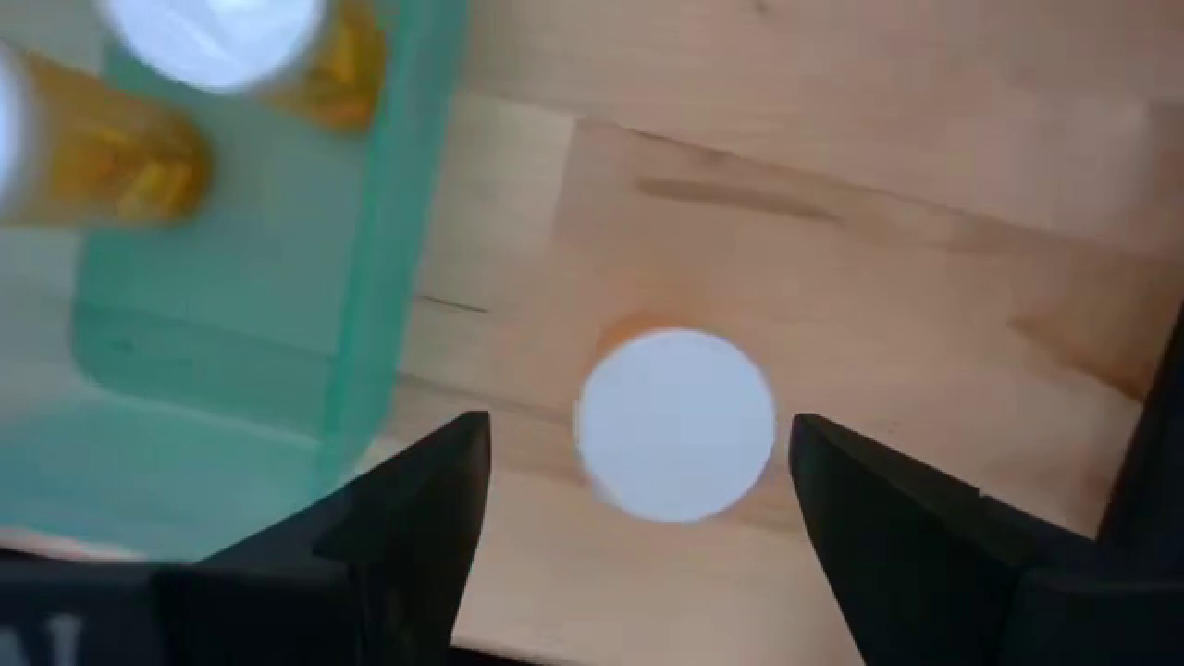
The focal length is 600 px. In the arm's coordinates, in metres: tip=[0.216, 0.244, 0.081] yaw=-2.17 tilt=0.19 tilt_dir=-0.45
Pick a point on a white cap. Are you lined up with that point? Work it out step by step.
White cap: at (676, 409)
Spot straight below the gripper: (640, 392)
Gap right in the picture ≈ 0.008 m
Gap up in the picture ≈ -0.004 m
Picture right, in the arm's axes = (cos(yaw), sin(yaw)) = (cos(-2.17), sin(-2.17)) = (-0.564, -0.826)
Picture up, in the arm's axes = (-sin(yaw), cos(yaw)) = (0.826, -0.564)
Move = gap right × picture right + gap up × picture up = 0.008 × (-0.564, -0.826) + (-0.004) × (0.826, -0.564) = (-0.008, -0.004) m
Target = tip + move = (0.216, 0.244) + (-0.008, -0.004) = (0.208, 0.240) m
Length of the move = √((-0.008)² + (-0.004)²) = 0.009 m
Lined up (within 0.02 m)? 0.009 < 0.02, so yes
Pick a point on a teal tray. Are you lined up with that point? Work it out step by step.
Teal tray: at (195, 413)
Spot straight below the gripper: (640, 392)
Gap right in the picture ≈ -0.149 m
Gap up in the picture ≈ -0.026 m
Picture right, in the arm's axes = (cos(yaw), sin(yaw)) = (cos(-2.17), sin(-2.17)) = (-0.564, -0.826)
Picture up, in the arm's axes = (-sin(yaw), cos(yaw)) = (0.826, -0.564)
Move = gap right × picture right + gap up × picture up = -0.149 × (-0.564, -0.826) + (-0.026) × (0.826, -0.564) = (0.063, 0.138) m
Target = tip + move = (0.216, 0.244) + (0.063, 0.138) = (0.279, 0.382) m
Length of the move = √(0.063² + 0.138²) = 0.152 m
Lined up (within 0.02 m)? 0.152 ≥ 0.02, so no
